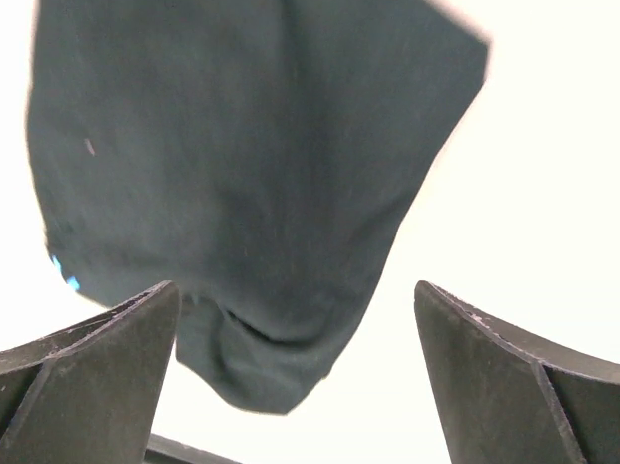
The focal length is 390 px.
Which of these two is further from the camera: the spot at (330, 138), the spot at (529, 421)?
The spot at (330, 138) is farther.

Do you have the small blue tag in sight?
yes

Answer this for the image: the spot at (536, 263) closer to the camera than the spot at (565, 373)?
no

